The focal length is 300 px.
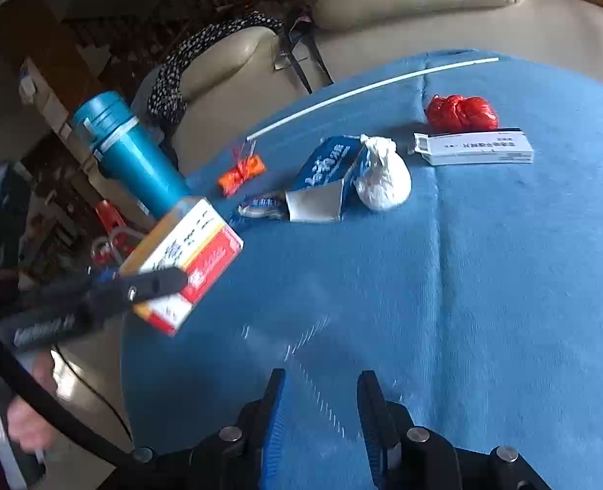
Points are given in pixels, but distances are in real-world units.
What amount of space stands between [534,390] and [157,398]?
263 millimetres

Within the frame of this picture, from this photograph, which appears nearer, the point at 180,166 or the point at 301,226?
the point at 301,226

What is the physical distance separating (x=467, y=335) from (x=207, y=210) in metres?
0.169

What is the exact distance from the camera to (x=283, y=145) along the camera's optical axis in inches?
17.81

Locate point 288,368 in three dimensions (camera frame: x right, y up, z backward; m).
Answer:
(-0.009, -0.076, -0.173)

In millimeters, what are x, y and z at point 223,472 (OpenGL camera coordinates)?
(-20, -54, -55)

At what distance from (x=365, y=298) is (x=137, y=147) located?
1.005 feet

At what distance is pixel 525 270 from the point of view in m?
0.145

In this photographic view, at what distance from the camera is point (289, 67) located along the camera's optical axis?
72.6 centimetres

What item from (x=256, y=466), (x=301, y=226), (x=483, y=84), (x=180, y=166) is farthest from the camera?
(x=180, y=166)

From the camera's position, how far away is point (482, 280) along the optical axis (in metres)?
0.156

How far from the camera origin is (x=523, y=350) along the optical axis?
11.5cm

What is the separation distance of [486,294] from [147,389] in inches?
10.69

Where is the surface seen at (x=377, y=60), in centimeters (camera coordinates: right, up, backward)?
(17.4, 46.9, -62.7)

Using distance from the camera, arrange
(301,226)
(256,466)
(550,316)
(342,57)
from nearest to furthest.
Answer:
(256,466), (550,316), (301,226), (342,57)

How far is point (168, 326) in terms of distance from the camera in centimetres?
17.6

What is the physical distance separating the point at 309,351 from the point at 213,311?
0.107m

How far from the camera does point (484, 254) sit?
6.59 inches

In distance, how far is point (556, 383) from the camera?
94mm

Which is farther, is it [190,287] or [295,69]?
[295,69]

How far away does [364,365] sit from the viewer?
0.153 metres

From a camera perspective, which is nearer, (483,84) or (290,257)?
(290,257)

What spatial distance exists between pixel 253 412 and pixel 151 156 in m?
0.334
